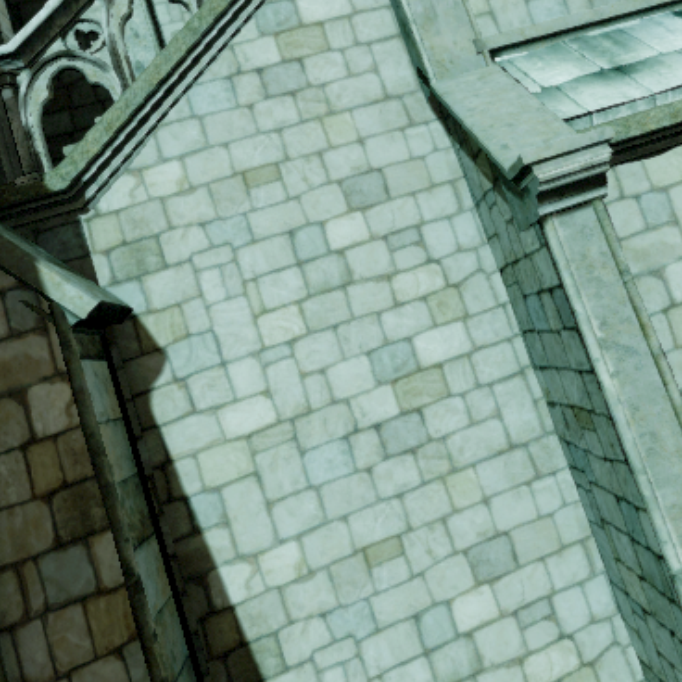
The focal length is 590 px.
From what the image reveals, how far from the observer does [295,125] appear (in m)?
5.74

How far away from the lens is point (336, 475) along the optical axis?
5.66 m

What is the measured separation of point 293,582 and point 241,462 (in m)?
1.13

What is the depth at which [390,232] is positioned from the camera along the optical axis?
18.7ft

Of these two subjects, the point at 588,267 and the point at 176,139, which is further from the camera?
the point at 176,139

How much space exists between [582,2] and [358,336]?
4.35 meters

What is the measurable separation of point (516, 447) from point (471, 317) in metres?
1.29

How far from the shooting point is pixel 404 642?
5.61 m

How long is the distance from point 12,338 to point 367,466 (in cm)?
306

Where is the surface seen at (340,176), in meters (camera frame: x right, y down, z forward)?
(0.01, -1.63, 5.72)

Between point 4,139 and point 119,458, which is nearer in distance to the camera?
point 119,458

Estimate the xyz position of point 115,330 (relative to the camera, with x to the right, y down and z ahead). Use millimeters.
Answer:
(-1961, -146, 5727)

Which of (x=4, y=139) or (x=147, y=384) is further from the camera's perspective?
(x=4, y=139)

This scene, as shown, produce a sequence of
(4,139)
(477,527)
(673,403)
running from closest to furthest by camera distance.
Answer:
1. (673,403)
2. (477,527)
3. (4,139)

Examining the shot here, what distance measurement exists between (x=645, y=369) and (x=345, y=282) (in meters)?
2.80

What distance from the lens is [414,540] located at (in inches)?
222

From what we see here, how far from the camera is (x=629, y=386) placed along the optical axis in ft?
13.4

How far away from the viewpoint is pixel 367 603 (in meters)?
5.63

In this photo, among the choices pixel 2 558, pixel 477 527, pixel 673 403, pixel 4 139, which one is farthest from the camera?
pixel 4 139

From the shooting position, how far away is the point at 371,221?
570cm

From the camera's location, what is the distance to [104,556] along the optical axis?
4.98 metres

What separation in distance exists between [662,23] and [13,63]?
20.5 feet

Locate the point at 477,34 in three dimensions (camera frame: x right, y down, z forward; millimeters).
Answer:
(1315, -2986, 5279)
